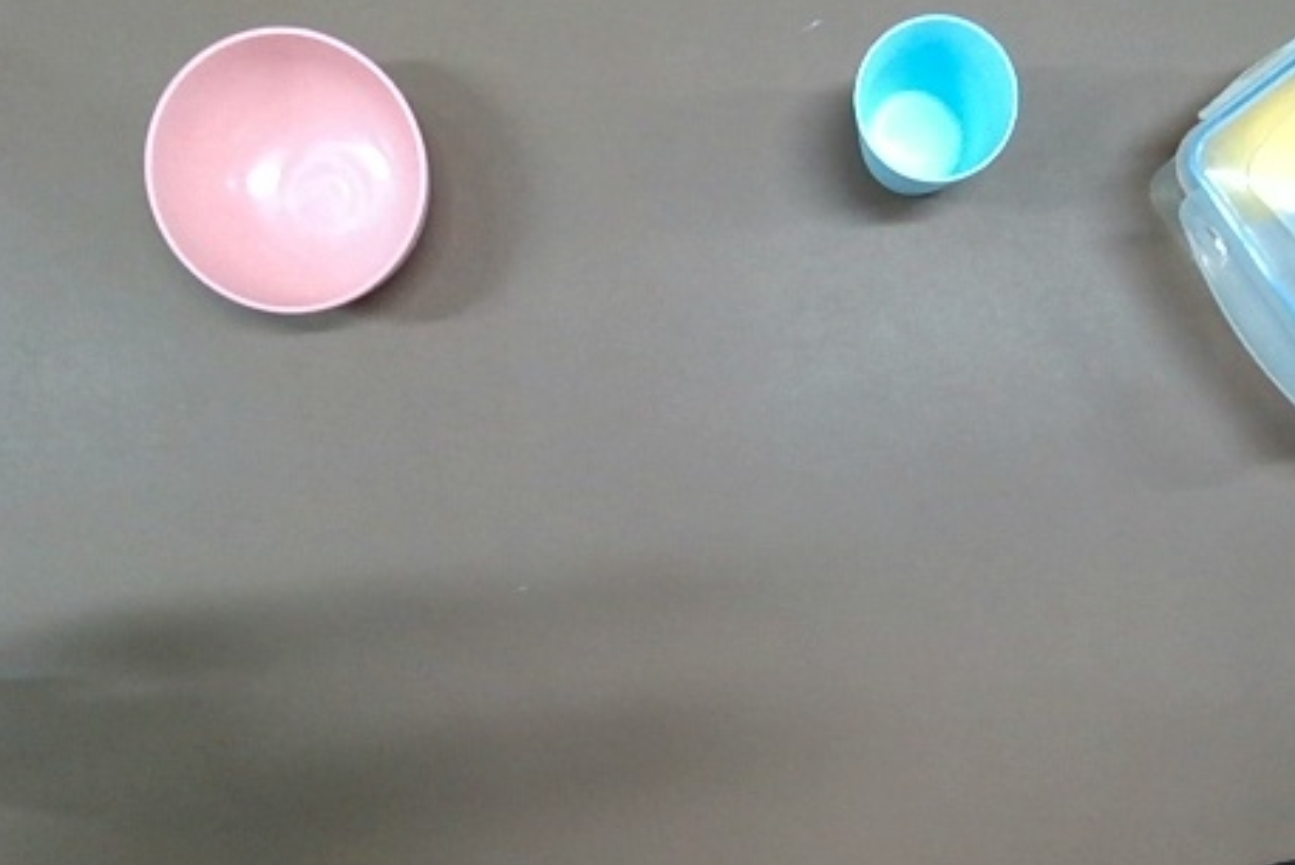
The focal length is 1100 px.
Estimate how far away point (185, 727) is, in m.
0.599
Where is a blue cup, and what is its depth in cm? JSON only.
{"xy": [936, 83], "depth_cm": 56.2}
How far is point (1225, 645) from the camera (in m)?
0.613
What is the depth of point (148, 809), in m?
0.603
